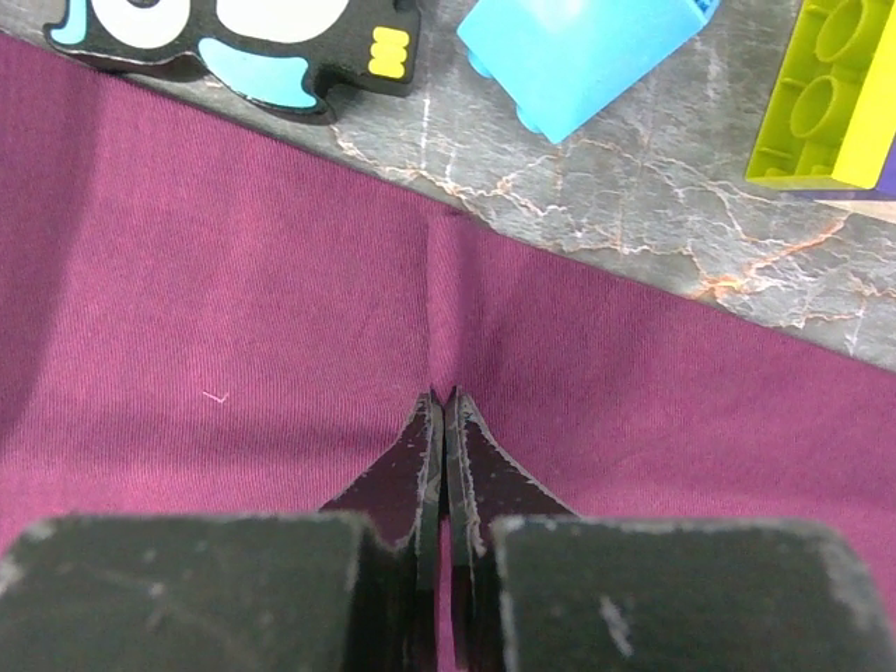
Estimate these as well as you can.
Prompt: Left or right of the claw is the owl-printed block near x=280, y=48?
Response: Left.

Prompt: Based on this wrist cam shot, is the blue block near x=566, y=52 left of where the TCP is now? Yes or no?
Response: No.

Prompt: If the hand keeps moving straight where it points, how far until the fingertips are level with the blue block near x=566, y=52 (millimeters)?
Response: ~33 mm.

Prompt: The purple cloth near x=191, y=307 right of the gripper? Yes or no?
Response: No.

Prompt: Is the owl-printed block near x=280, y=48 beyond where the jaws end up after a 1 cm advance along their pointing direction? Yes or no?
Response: Yes.

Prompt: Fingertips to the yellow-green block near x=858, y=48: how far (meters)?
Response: ~0.115 m.

